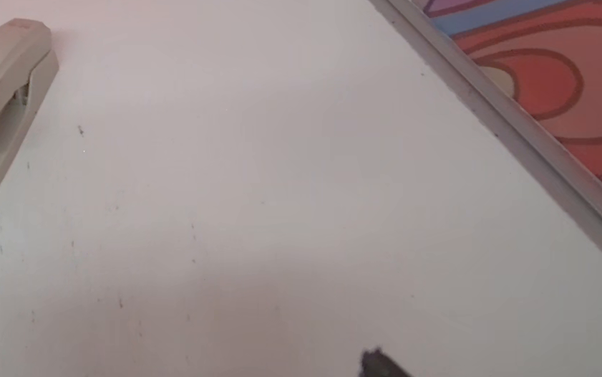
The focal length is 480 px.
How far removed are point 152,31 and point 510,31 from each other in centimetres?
22.2

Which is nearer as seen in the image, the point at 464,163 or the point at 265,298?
the point at 265,298

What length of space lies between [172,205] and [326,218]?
69 millimetres

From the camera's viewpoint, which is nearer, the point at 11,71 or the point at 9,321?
the point at 9,321

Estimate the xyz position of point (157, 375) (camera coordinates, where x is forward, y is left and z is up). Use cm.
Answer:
(17.5, 5.1, -6.2)

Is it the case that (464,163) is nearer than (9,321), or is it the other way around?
(9,321)

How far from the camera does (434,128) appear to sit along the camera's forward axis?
29.8 cm

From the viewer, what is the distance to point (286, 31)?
1.058 ft

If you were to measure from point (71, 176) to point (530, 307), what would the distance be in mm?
195

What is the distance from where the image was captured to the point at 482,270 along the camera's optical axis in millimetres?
242

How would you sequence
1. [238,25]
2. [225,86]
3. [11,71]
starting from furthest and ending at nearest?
[238,25]
[225,86]
[11,71]

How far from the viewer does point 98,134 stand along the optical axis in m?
0.23

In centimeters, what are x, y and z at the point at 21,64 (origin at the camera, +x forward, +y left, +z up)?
(21.1, 13.8, 5.7)

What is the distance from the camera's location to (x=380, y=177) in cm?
26.2

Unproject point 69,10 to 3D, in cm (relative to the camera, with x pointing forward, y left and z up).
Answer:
(29.2, 15.4, 11.2)

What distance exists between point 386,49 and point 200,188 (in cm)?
16.6

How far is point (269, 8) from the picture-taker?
0.34 metres

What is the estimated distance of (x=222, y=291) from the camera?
200 millimetres

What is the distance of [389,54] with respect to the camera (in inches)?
13.03

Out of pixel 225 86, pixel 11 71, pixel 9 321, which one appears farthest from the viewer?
pixel 225 86

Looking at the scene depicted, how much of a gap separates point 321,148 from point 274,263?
0.07 metres

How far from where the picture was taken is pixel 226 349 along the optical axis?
0.19 m

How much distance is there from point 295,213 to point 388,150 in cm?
6.9
